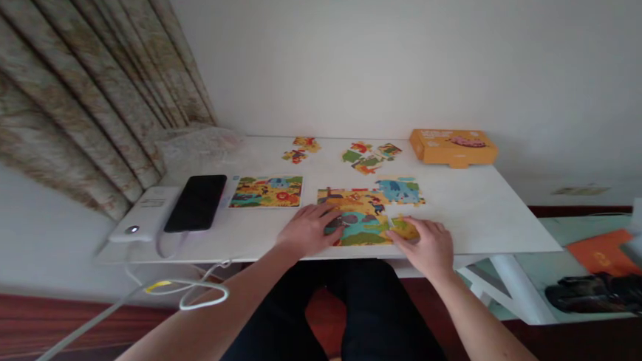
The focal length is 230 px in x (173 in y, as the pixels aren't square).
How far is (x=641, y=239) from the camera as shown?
1.766 ft

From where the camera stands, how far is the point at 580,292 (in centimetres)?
60.8

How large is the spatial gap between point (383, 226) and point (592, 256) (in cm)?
71.7

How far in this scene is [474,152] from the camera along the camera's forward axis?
62.1 centimetres

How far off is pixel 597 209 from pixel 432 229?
63.37 inches

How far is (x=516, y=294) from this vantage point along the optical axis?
68.4 cm

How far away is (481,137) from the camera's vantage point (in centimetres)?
64.1

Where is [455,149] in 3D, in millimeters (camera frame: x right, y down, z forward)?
(396, -119, 621)

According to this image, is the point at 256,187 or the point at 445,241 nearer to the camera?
the point at 445,241

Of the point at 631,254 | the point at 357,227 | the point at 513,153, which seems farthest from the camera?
the point at 513,153

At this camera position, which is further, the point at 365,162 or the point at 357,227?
the point at 365,162

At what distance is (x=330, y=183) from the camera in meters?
0.598

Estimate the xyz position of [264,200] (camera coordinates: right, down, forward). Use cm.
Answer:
(-12.5, 5.7, 56.8)

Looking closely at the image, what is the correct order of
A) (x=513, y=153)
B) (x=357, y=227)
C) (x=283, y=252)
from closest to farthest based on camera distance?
(x=283, y=252)
(x=357, y=227)
(x=513, y=153)

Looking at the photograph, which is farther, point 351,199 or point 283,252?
point 351,199

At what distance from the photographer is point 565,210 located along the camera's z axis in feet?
4.090

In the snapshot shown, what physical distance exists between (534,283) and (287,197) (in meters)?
0.783

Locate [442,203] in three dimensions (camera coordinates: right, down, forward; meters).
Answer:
(0.294, 0.074, 0.539)

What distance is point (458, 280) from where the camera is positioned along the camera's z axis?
1.309 feet

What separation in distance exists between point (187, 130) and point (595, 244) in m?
1.272

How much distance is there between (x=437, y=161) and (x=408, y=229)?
0.287m

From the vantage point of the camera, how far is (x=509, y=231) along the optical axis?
47.9cm

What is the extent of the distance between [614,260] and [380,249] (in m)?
0.745
